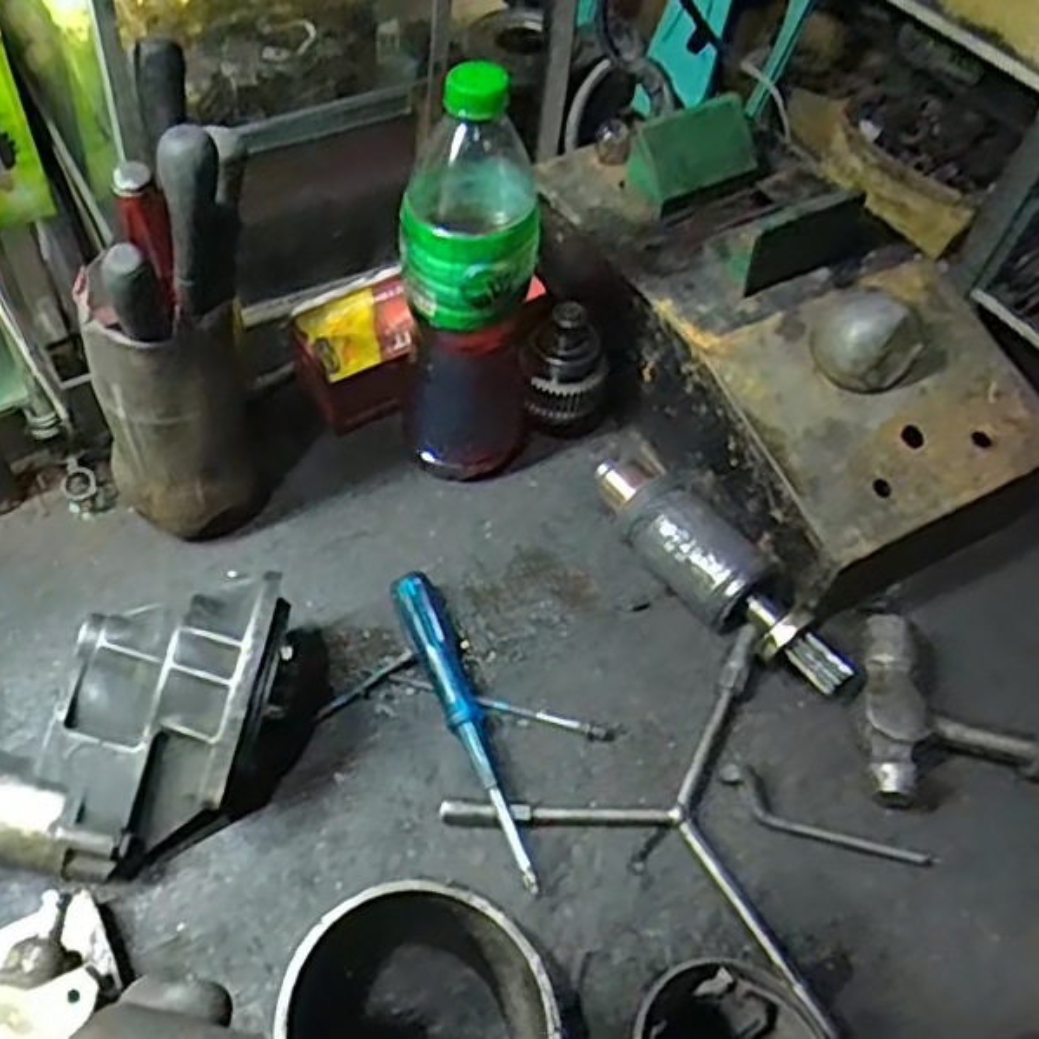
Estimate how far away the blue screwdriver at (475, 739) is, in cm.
55.9
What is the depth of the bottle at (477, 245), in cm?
58.2
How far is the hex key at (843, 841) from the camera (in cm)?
52.8
